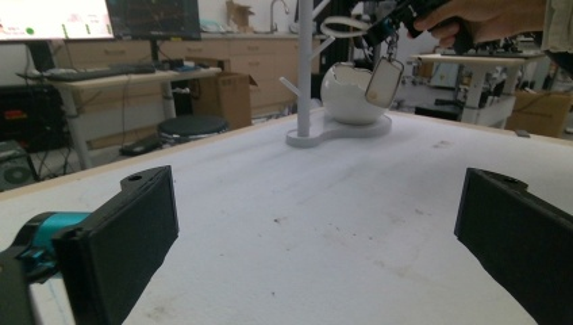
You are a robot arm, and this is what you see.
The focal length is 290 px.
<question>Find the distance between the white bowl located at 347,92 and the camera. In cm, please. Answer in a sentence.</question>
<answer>From the lens, the white bowl located at 347,92 is about 51.0 cm away.</answer>
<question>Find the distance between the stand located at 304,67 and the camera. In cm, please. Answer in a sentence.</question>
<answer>From the lens, the stand located at 304,67 is about 44.7 cm away.</answer>
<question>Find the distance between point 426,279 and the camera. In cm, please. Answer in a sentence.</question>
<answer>From the lens, point 426,279 is about 21.6 cm away.</answer>
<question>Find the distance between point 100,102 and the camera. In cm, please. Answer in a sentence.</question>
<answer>From the lens, point 100,102 is about 167.6 cm away.</answer>
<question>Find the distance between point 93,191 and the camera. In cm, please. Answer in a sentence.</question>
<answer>From the lens, point 93,191 is about 34.0 cm away.</answer>
